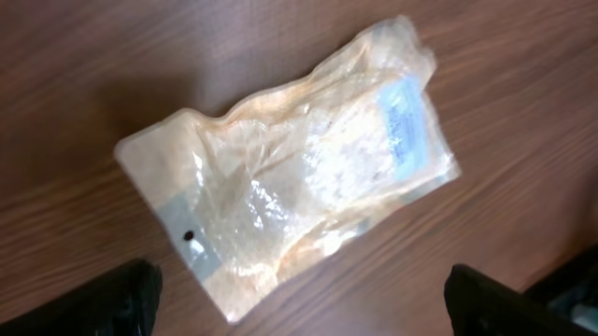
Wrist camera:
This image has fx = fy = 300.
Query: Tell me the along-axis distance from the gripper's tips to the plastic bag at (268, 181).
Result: 12.1 cm
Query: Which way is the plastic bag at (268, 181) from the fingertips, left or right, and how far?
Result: left by 2.2 cm
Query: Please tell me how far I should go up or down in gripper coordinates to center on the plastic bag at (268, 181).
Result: down by 3.2 cm
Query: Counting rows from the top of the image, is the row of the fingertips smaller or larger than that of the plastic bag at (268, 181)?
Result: larger
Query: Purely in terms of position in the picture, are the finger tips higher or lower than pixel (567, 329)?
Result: higher
